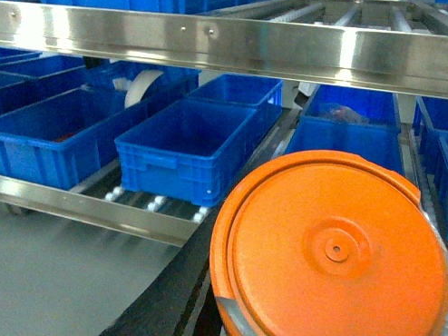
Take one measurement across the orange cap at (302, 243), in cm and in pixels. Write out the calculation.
True size ≈ 4.1 cm
Edges: (211, 243), (439, 243)
Size in the image = 439 - 211 = 228 px
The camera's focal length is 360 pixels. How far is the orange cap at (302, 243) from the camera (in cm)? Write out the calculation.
Depth = focal length * true size / size in the image = 360 * 4.1 / 228 = 6.5 cm
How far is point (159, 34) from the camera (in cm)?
71.4
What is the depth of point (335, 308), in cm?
6.3
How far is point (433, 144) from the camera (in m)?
1.236
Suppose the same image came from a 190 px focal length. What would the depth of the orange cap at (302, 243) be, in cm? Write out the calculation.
Depth = focal length * true size / size in the image = 190 * 4.1 / 228 = 3.4 cm
